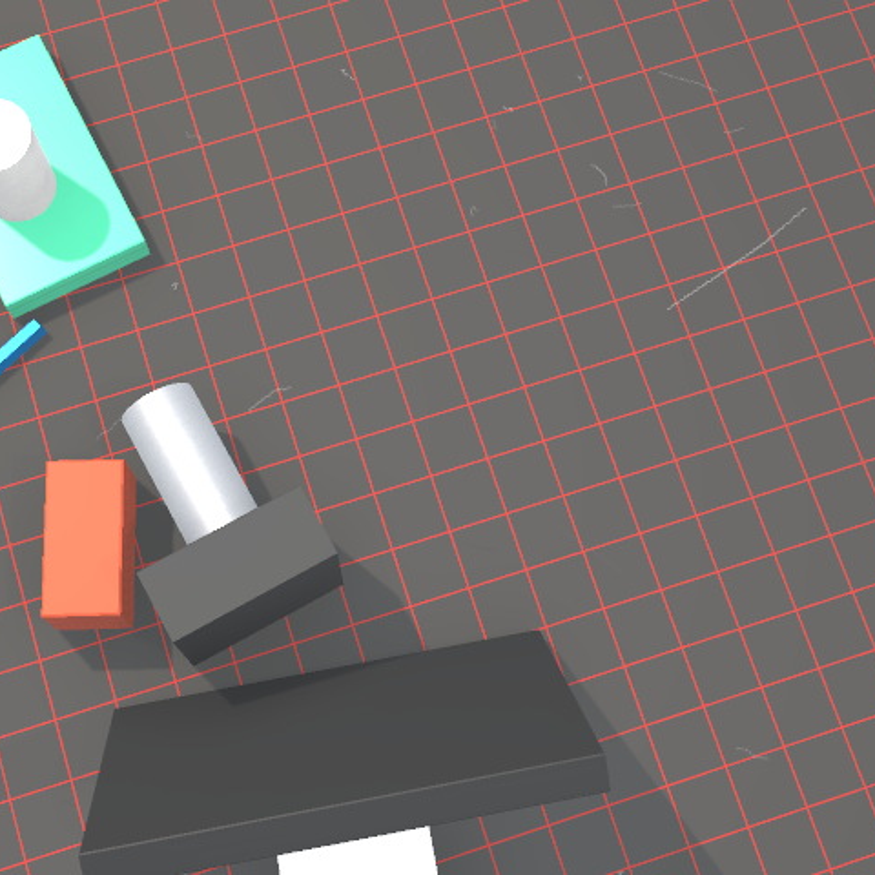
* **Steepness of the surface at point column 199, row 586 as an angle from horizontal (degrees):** 0 deg
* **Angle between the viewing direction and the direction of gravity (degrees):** 16 deg
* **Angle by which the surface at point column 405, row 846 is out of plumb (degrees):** 90 deg
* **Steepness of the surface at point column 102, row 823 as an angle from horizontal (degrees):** 62 deg
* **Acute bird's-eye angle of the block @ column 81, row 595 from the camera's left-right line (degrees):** 88 deg
